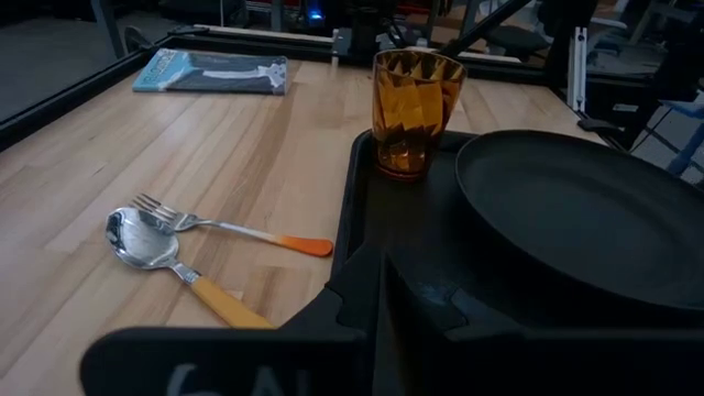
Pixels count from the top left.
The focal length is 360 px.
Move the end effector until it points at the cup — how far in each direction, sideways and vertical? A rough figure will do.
5 cm right, 1 cm up.
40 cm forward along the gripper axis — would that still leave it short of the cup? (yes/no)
No.
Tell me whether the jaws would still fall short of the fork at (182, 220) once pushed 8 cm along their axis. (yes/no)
Yes.
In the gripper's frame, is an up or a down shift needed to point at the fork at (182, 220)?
Down.
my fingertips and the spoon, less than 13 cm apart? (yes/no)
No.
